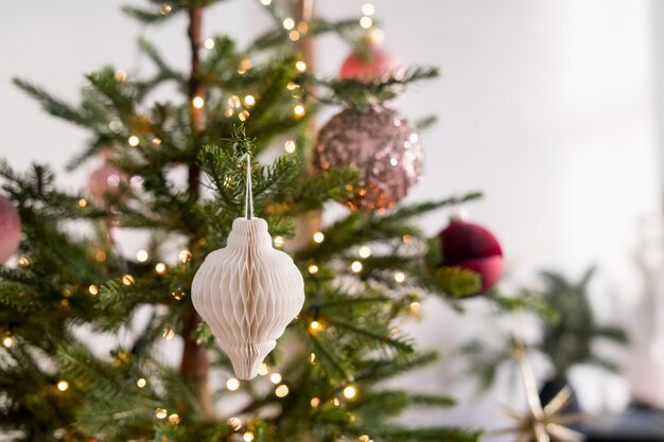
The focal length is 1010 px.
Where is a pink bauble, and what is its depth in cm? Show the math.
Location: (367, 65)
Edges: (339, 71), (394, 60)
Apparent size = √((394 - 339)² + (71 - 60)²) = 56 px
Actual size ≈ 5.4 cm
Depth = focal length · actual size / apparent size = 1010 · 5.4 / 56 = 97.4 cm
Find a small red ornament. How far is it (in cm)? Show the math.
Location: (472, 252)
Edges: (448, 226), (498, 280)
Apparent size = √((498 - 448)² + (280 - 226)²) = 74 px
Actual size ≈ 6.1 cm
Depth = focal length · actual size / apparent size = 1010 · 6.1 / 74 = 83.3 cm
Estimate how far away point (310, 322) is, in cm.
75.7
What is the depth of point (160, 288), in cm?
73.6
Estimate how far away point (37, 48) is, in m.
1.146
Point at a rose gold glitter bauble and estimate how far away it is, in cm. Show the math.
Location: (372, 154)
Edges: (332, 118), (409, 189)
Apparent size = √((409 - 332)² + (189 - 118)²) = 105 px
Actual size ≈ 8.2 cm
Depth = focal length · actual size / apparent size = 1010 · 8.2 / 105 = 78.9 cm
